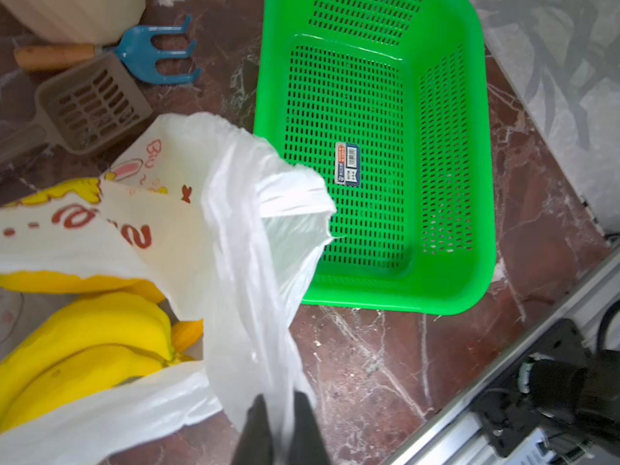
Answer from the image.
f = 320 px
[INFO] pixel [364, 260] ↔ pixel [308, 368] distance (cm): 14.2
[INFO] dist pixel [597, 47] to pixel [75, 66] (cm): 70.8
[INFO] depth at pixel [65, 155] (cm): 33.4
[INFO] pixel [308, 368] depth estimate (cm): 37.5
